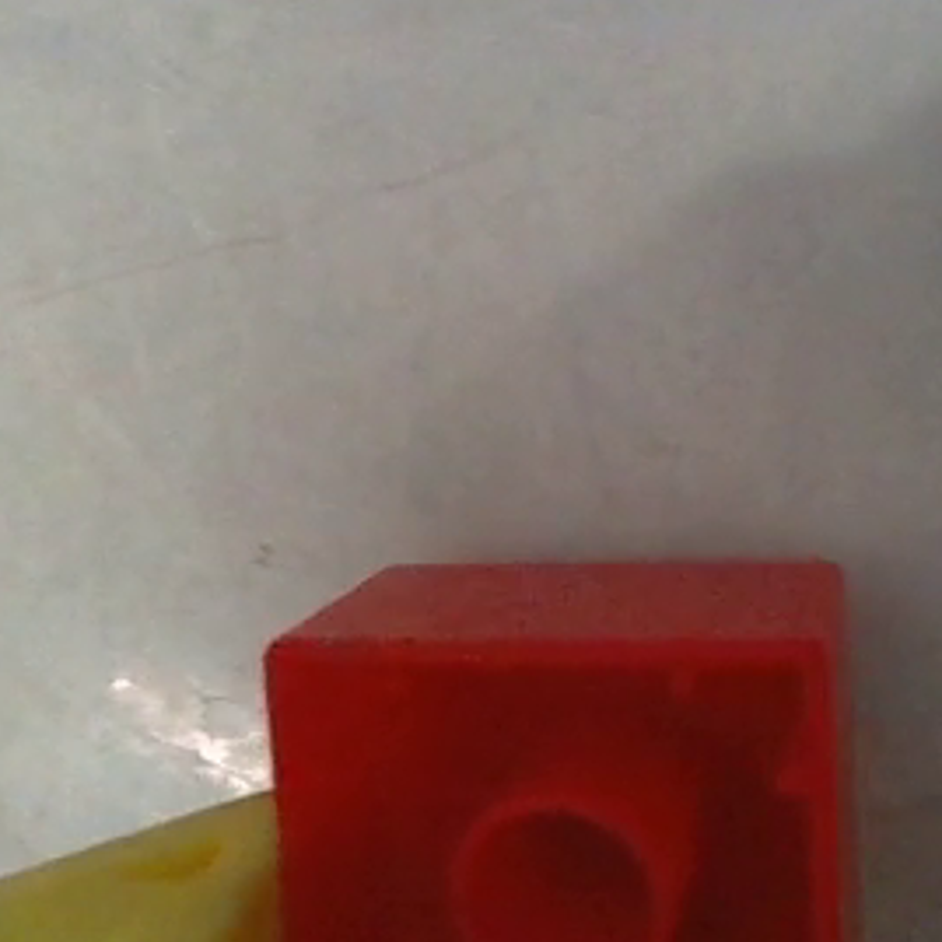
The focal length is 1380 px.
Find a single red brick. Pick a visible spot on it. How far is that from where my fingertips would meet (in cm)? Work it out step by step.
Where the fingertips would meet: pixel (702, 863), depth ≈ 9.3 cm
Single red brick: pixel (562, 845), depth ≈ 7.5 cm
Ahead = object depth − fingertip depth = 7.5 − 9.3 = -1.8 cm
Right of the fingertips ≈ -0.8 cm
Down from the fingertips ≈ -0.8 cm
Distance = √(ahead² + right² + down²) = √((-1.8)² + (-0.8)² + (-0.8)²) = 2.1 cm
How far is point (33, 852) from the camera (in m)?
0.107
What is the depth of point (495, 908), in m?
0.074
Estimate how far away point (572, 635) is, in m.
0.075
